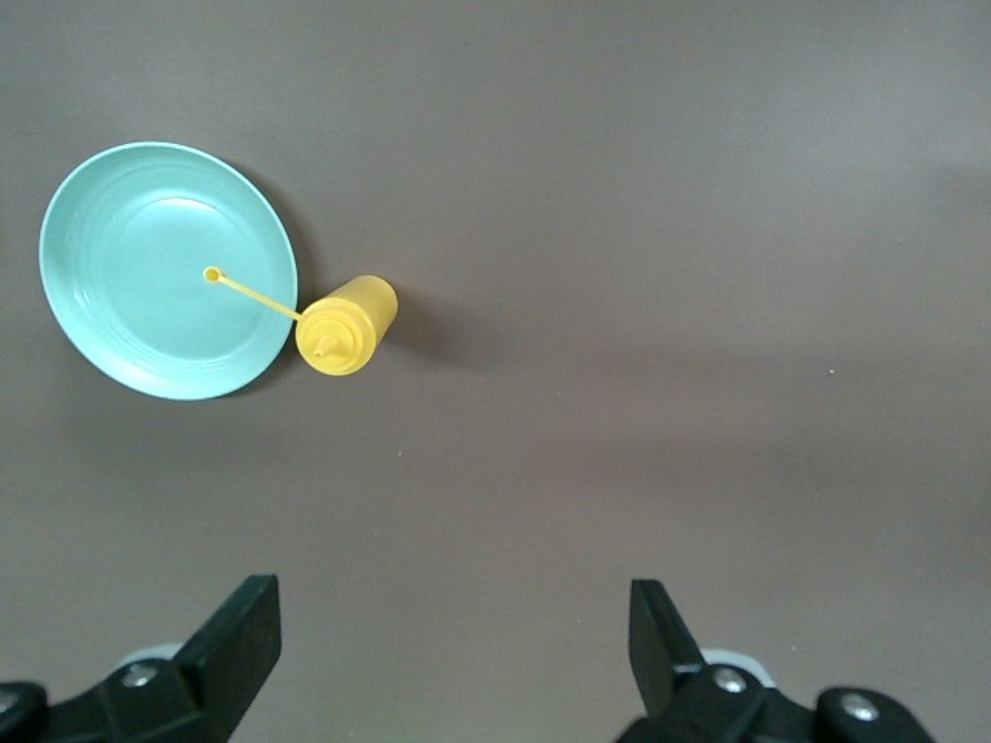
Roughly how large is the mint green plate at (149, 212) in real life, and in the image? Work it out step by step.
Physical span ~ 19.6 cm
Edges: (168, 144), (168, 397)
Span in the image = 397 - 144 = 253 px
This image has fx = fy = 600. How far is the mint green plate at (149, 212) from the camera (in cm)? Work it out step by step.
Distance from the camera = focal length * physical span / span in the image = 600 * 19.6 / 253 = 46.5 cm
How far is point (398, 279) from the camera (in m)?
0.488
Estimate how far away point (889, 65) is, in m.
0.451
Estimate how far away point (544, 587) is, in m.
0.562
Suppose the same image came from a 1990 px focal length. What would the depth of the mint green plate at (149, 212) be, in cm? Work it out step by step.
Distance from the camera = focal length * physical span / span in the image = 1990 * 19.6 / 253 = 154.2 cm
